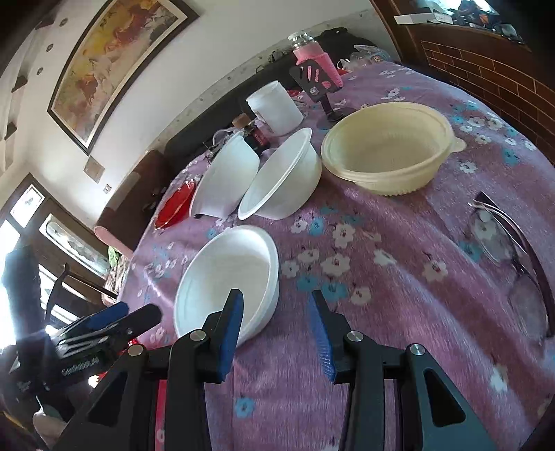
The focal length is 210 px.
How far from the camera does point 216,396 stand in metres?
0.17

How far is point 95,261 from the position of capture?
8.106ft

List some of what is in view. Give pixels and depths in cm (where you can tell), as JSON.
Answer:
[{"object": "pink-sleeved jar", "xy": [314, 57]}, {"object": "white tub", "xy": [275, 107], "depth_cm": 37.4}, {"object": "cream bowl", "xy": [387, 146], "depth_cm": 22.4}, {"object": "phone stand", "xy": [317, 81], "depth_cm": 29.7}, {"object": "brick-pattern cabinet", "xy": [486, 76]}]

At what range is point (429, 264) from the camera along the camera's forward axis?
0.424 ft

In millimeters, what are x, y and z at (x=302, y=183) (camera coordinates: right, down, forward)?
(28, -56, 205)

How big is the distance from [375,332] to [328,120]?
14.40 inches

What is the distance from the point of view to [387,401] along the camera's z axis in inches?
3.80

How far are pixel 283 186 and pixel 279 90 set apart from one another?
0.30 metres

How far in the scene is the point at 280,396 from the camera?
0.455 feet

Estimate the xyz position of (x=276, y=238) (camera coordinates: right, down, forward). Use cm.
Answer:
(0.3, -0.1, 25.0)

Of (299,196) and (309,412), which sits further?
(299,196)

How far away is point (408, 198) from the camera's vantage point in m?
0.17

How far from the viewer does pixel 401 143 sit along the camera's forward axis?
0.21 metres

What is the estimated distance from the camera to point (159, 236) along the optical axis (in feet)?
1.64

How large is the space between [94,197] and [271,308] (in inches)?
128.48

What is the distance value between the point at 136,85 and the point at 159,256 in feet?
6.16

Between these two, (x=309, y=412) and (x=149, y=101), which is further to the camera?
(x=149, y=101)

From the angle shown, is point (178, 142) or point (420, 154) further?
point (178, 142)
